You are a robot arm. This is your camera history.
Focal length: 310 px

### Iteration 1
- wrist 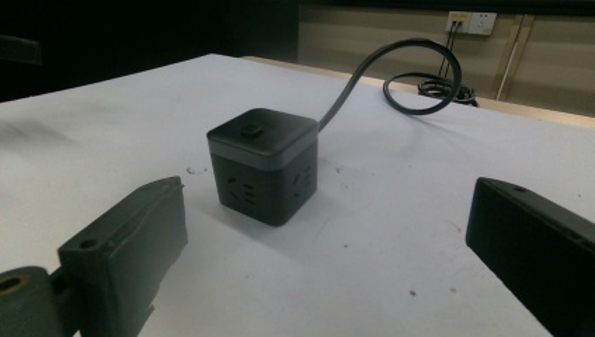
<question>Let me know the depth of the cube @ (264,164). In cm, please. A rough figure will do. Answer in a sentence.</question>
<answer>The camera sees the cube @ (264,164) at a depth of 18 cm.</answer>

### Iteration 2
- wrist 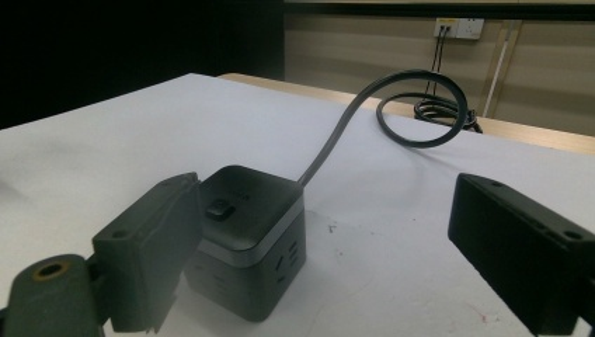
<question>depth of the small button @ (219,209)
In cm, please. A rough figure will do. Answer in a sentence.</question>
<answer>Along the camera's viewing axis, the small button @ (219,209) is 15 cm out.</answer>
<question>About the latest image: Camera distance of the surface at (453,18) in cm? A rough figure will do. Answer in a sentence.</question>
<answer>The surface at (453,18) is at a depth of 120 cm.</answer>
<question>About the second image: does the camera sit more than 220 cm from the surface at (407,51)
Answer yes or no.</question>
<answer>No</answer>
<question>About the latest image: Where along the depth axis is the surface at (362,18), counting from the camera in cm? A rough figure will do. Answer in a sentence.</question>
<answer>The camera sees the surface at (362,18) at a depth of 137 cm.</answer>
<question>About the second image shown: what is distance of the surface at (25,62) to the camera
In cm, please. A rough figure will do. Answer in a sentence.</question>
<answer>The camera is separated from the surface at (25,62) by 60 cm.</answer>
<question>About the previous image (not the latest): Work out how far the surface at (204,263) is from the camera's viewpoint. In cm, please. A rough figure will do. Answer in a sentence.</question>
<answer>From where the picture was taken, the surface at (204,263) is about 18 cm away.</answer>
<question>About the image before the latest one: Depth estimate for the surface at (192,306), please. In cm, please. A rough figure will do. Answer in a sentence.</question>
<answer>The surface at (192,306) lies at roughly 16 cm from the camera.</answer>
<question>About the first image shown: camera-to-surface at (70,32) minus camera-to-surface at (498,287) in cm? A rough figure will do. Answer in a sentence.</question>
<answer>The surface at (70,32) is farther from the camera than the surface at (498,287) by 50 cm.</answer>
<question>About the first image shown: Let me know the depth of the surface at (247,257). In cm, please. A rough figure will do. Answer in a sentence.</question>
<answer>From the lens, the surface at (247,257) is about 19 cm away.</answer>
